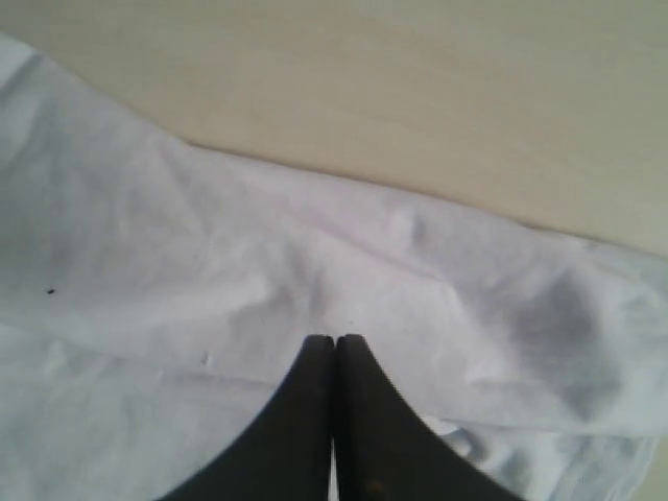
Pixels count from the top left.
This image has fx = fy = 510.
In this photo, does the spot at pixel (319, 213) lie less than 20 inches from the point the shot was taken from?

yes

Based on this photo, what's the distance between the spot at pixel (64, 287) and the spot at pixel (271, 427)? (in inches)

6.4 inches

Say the depth of the spot at pixel (142, 239). (in inches)

8.0 inches

What's the z-distance of the spot at pixel (271, 427) from the camera? (in inches)

3.1 inches

Checking: how far is the spot at pixel (482, 377) from my camera right now? (in inches)

8.5 inches

The spot at pixel (142, 239) and the spot at pixel (482, 377): distance? (in inches)

5.9 inches

Is the gap between the camera and the spot at pixel (64, 287) smaller than 20 inches?

yes

